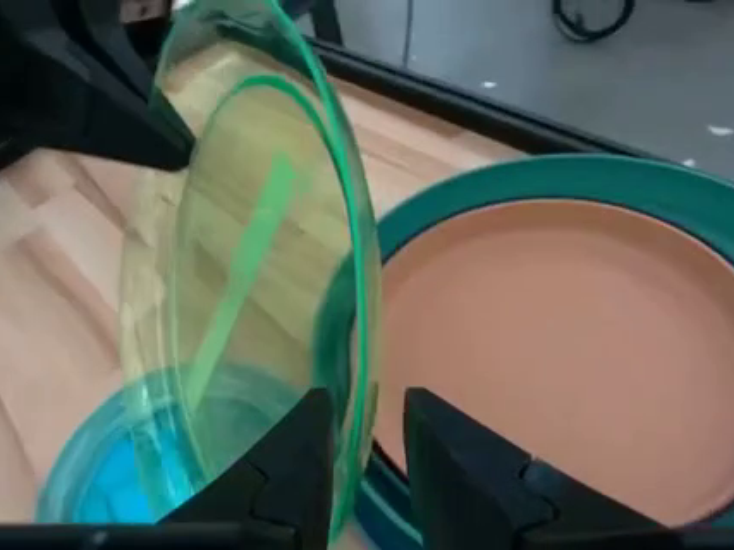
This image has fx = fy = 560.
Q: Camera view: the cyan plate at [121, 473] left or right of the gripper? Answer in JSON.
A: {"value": "left"}
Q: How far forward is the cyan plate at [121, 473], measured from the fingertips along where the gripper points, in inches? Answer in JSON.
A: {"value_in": 6.7}
